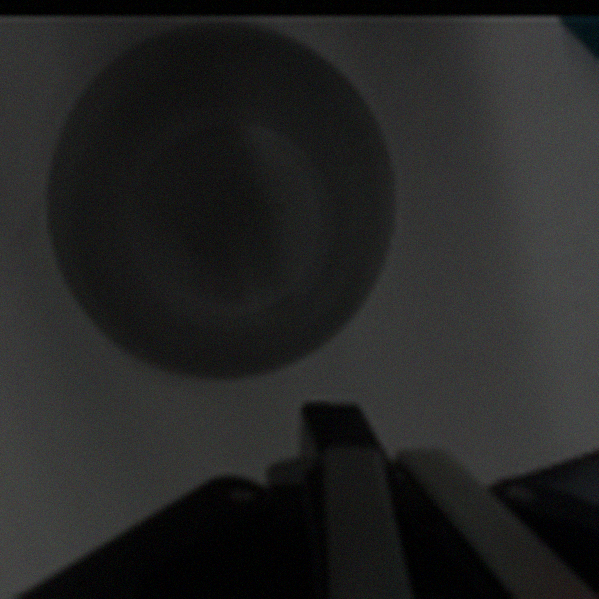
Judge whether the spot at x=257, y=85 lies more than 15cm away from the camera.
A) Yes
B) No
A
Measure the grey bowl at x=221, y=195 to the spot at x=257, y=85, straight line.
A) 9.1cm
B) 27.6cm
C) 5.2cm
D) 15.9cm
C
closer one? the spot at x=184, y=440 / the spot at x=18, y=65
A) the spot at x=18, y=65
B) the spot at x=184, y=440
A
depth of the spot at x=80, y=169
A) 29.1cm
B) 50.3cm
A
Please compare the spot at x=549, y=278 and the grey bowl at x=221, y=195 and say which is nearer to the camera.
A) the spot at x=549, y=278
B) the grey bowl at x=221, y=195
B
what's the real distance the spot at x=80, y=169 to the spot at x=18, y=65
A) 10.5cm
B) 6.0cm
B
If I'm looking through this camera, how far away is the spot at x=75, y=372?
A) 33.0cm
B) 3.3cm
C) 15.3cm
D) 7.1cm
A
